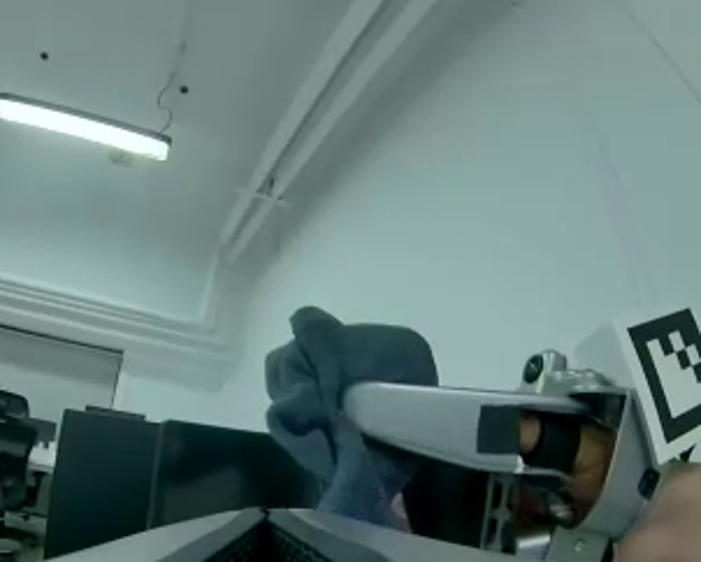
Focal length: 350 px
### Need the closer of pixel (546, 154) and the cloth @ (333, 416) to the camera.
The cloth @ (333, 416)

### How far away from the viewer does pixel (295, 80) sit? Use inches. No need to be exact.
89 in

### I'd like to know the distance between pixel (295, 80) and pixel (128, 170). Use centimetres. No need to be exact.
171 cm

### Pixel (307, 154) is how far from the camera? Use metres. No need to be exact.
2.11 m

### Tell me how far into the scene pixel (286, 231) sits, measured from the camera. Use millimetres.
2953 mm

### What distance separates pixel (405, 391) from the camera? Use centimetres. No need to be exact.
14 cm

